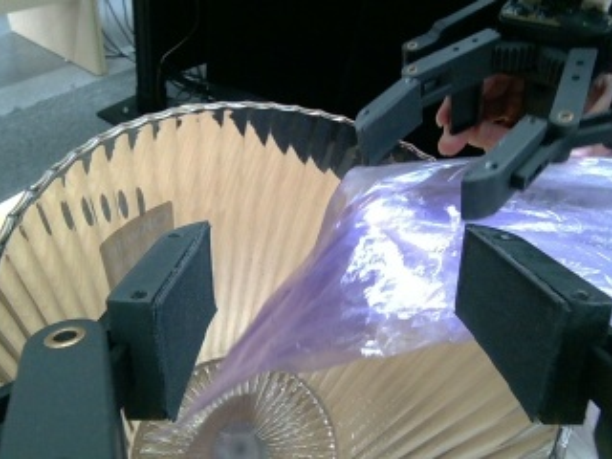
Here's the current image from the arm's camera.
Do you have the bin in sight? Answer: Yes.
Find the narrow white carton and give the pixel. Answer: Narrow white carton not found.
